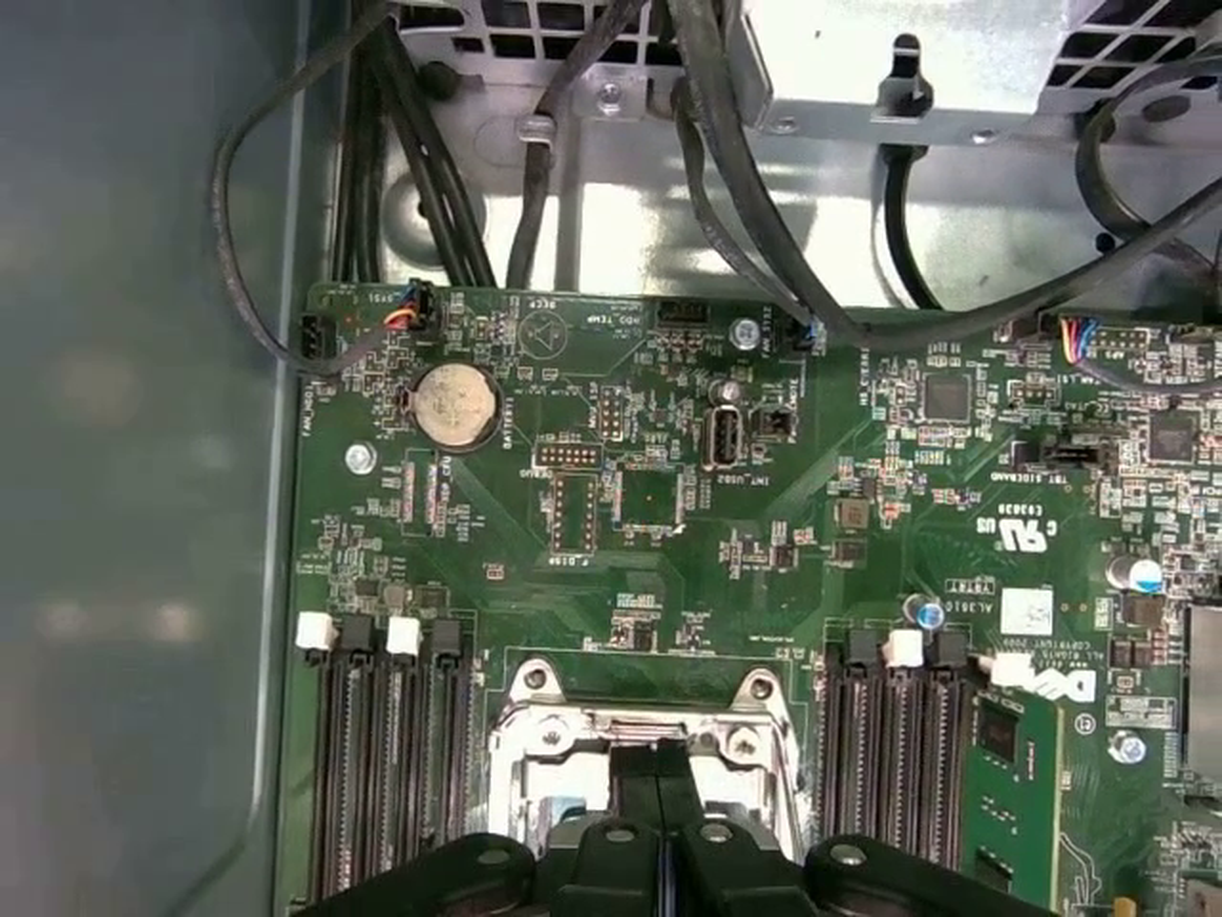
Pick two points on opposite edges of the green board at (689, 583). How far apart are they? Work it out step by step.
Actual size ~ 22.4 cm
Edge pixels: (294, 542), (1180, 636)
Apparent size = sqrt((1180 - 294)**2 + (636 - 542)**2) = 891 px
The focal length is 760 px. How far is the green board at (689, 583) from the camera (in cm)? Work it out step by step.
Depth = focal length * actual size / apparent size = 760 * 22.4 / 891 = 19.1 cm
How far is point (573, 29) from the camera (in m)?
0.183
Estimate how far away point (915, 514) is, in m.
0.189
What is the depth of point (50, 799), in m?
0.112
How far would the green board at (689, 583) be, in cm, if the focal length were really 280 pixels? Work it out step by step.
Depth = focal length * actual size / apparent size = 280 * 22.4 / 891 = 7.0 cm
